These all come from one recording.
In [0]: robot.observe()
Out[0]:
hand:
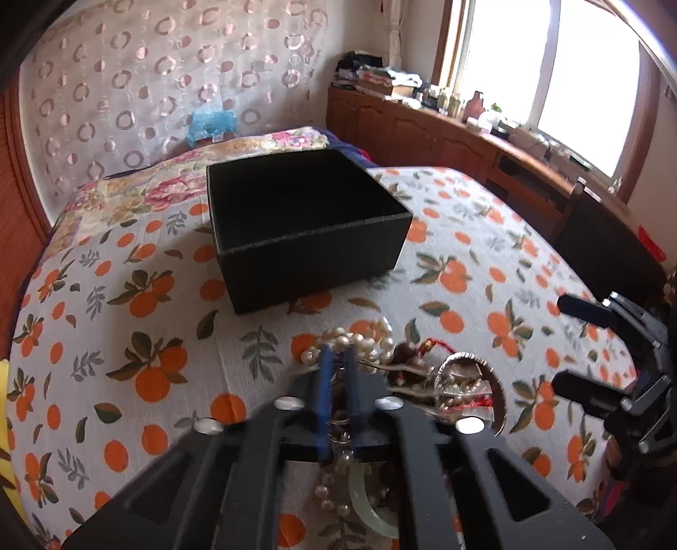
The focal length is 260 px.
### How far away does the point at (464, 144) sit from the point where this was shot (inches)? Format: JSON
{"estimate_in": 42.5}

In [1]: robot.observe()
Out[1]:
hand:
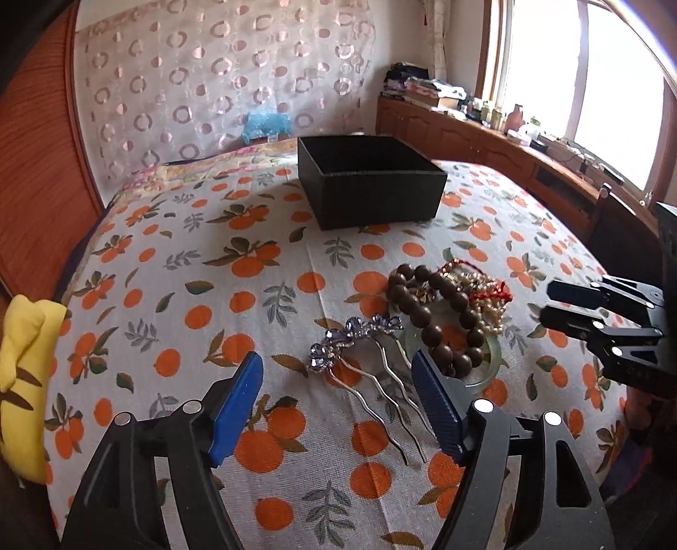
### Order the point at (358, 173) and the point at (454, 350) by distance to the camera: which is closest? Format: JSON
{"estimate": "point at (454, 350)"}

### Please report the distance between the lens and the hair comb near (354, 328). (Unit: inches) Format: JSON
{"estimate_in": 6.2}

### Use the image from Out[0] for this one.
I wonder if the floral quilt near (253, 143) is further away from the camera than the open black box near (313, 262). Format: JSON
{"estimate": true}

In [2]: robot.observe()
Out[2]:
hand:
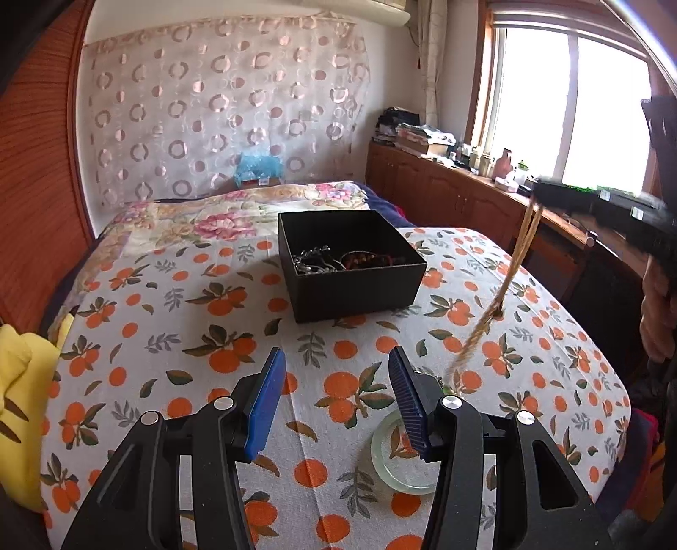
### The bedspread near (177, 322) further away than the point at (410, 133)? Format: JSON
{"estimate": false}

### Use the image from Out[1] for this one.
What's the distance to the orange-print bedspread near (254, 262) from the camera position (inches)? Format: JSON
{"estimate_in": 8.1}

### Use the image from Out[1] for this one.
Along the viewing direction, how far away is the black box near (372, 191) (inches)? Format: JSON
{"estimate_in": 8.5}

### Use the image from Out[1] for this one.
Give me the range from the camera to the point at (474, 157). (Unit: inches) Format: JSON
{"estimate_in": 49.4}

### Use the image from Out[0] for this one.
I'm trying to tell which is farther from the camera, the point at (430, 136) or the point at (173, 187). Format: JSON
{"estimate": "point at (430, 136)"}

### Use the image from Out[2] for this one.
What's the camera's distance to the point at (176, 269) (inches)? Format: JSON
{"estimate_in": 11.1}

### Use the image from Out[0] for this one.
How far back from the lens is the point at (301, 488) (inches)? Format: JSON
{"estimate_in": 4.1}

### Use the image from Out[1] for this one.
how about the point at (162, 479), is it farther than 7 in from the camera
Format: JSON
{"estimate": false}

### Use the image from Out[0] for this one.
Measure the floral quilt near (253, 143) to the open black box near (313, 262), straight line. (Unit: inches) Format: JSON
{"estimate_in": 48.9}

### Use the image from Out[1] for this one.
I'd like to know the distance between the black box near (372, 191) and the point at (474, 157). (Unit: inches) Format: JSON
{"estimate_in": 58.0}

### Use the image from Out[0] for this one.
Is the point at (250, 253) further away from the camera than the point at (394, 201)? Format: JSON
{"estimate": false}

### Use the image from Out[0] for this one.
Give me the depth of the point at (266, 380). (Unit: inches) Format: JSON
{"estimate_in": 5.5}

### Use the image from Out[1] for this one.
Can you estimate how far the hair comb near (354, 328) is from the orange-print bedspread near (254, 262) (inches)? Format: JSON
{"estimate_in": 4.0}

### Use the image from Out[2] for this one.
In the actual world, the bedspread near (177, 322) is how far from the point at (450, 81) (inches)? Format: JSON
{"estimate_in": 94.2}

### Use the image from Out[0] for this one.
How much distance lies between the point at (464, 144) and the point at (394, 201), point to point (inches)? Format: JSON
{"estimate_in": 50.5}

